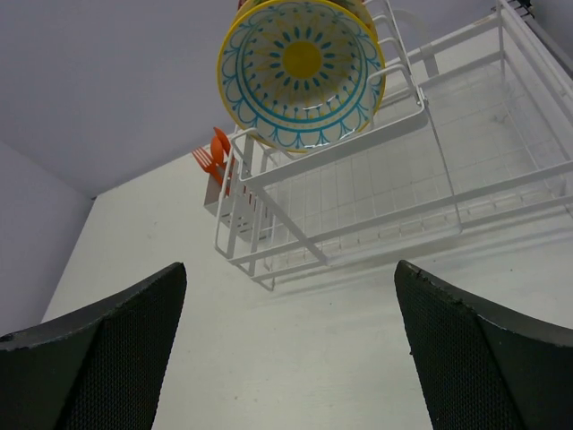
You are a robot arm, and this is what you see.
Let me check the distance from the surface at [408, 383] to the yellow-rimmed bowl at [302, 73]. ~32.6 centimeters
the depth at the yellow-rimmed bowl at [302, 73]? ~29.5 centimeters
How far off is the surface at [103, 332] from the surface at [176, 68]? ~76.4 centimeters
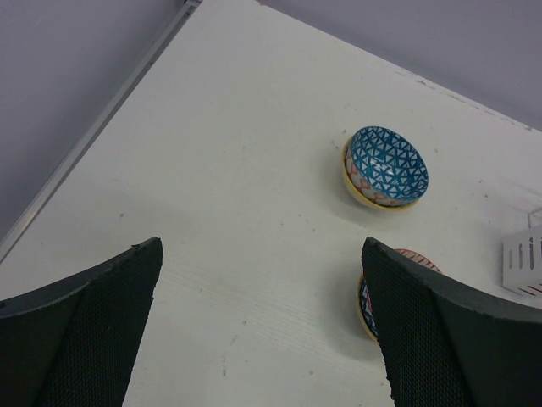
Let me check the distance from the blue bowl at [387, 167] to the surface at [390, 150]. ~2.5 centimeters
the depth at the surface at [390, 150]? ~46.9 centimeters
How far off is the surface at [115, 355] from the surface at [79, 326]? ~2.5 centimeters
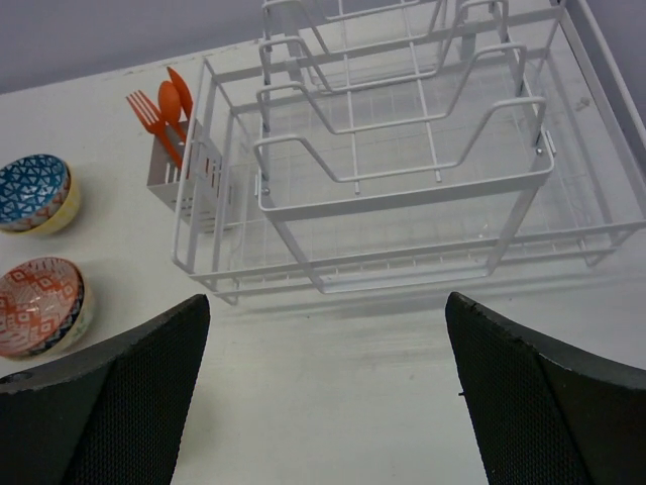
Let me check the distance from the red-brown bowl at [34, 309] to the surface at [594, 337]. ~61.6 centimeters
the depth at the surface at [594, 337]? ~37.6 centimeters
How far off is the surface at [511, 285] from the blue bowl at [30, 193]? ~63.8 centimeters
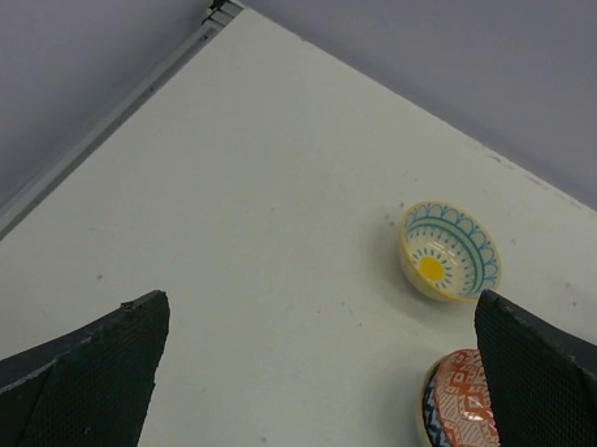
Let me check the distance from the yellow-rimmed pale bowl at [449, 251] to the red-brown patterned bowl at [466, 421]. ~22.3 centimeters
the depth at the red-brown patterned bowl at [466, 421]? ~38.8 centimeters
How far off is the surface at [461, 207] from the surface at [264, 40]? ~35.1 centimeters
